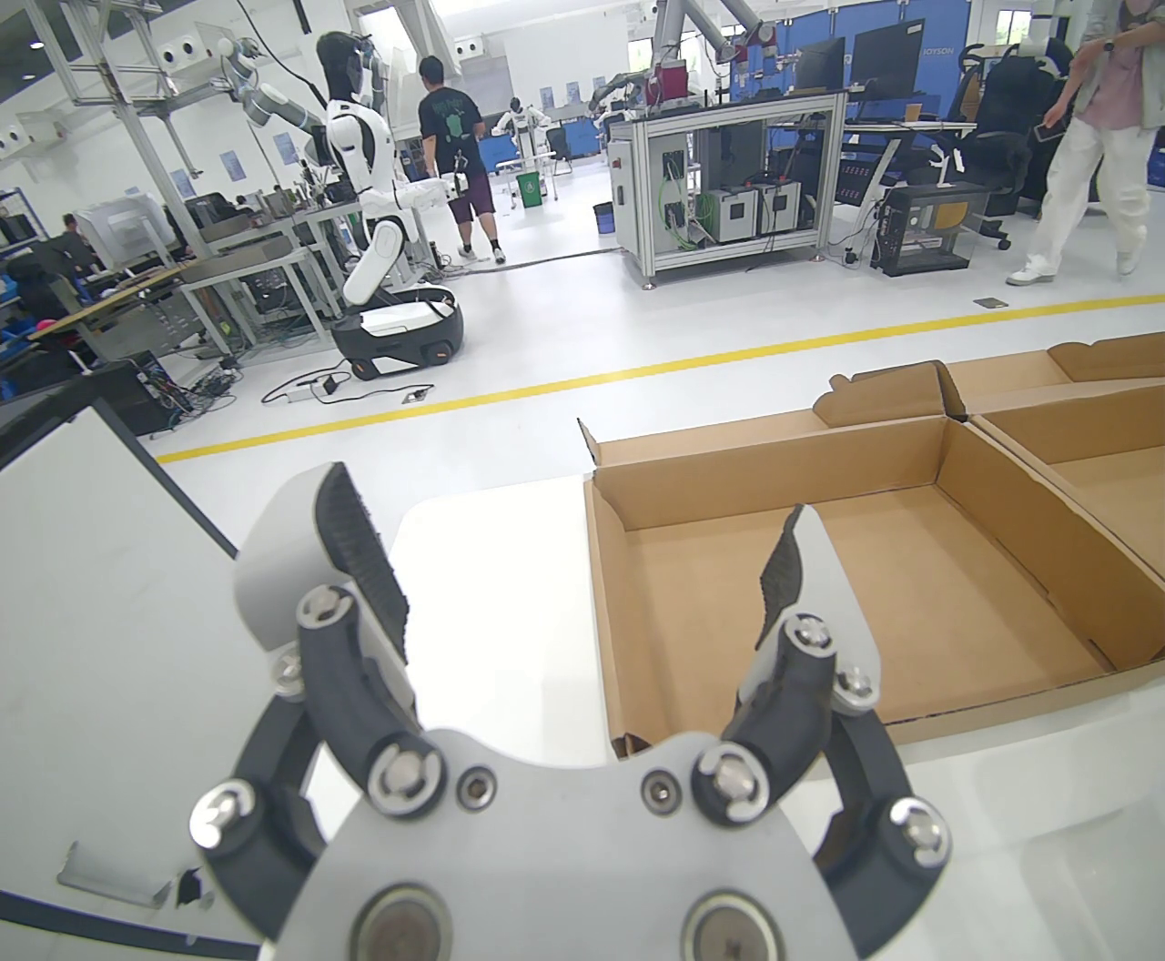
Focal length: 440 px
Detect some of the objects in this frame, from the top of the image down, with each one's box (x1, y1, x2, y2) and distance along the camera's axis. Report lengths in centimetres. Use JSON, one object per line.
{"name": "blue partition panel", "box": [782, 11, 831, 53], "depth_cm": 256.4}
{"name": "black computer monitor", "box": [850, 19, 925, 100], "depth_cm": 205.4}
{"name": "white humanoid robot", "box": [219, 32, 466, 379], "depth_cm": 229.6}
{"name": "black computer monitor", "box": [795, 37, 846, 91], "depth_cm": 253.2}
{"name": "blue partition panel", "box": [562, 117, 601, 157], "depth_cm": 545.7}
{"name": "black office chair", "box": [547, 126, 572, 176], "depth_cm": 553.4}
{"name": "green trash bin", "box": [516, 172, 542, 208], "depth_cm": 551.8}
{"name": "black computer monitor", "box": [185, 192, 238, 228], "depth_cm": 318.4}
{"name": "blue trash bin", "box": [593, 202, 615, 235], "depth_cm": 397.8}
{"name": "metal frame workbench", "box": [178, 247, 342, 354], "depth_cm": 285.5}
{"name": "open cardboard box", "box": [583, 365, 1165, 753], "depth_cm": 29.4}

